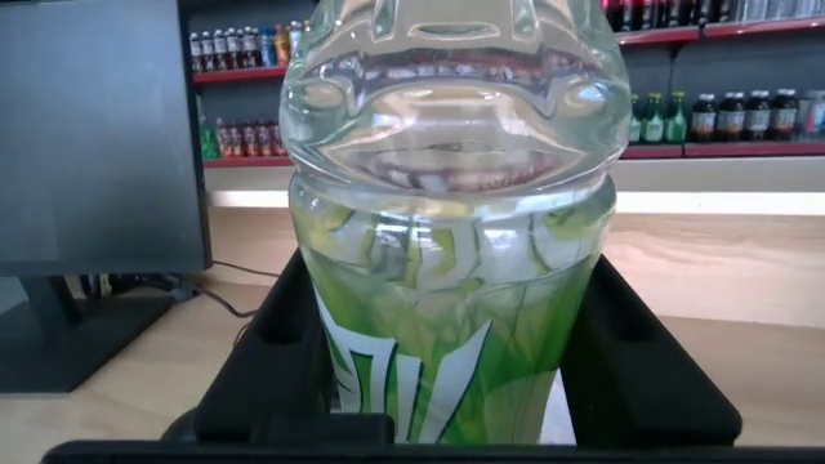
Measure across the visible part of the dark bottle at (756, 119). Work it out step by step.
Actual size: about 17.4 cm
Opposite edges: (756, 140), (758, 91)
Size in pixels = sqrt((758 - 756)^2 + (140 - 91)^2) = 49 px
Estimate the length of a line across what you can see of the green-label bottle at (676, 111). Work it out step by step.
Actual size: about 19.6 cm
Opposite edges: (676, 92), (676, 143)
Size in pixels = 143 - 92 = 51 px
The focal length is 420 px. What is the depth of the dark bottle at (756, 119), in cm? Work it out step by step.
Distance from the camera = focal length * actual size / size in pixels = 420 * 17.4 / 49 = 149.1 cm
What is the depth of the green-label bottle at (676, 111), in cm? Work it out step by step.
Distance from the camera = focal length * actual size / size in pixels = 420 * 19.6 / 51 = 161.4 cm
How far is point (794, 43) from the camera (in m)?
1.501
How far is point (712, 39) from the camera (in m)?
1.573
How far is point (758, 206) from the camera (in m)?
0.323
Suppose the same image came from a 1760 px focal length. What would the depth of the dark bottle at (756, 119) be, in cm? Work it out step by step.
Distance from the camera = focal length * actual size / size in pixels = 1760 * 17.4 / 49 = 625.0 cm
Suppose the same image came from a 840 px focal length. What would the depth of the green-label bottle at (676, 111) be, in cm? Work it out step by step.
Distance from the camera = focal length * actual size / size in pixels = 840 * 19.6 / 51 = 322.8 cm
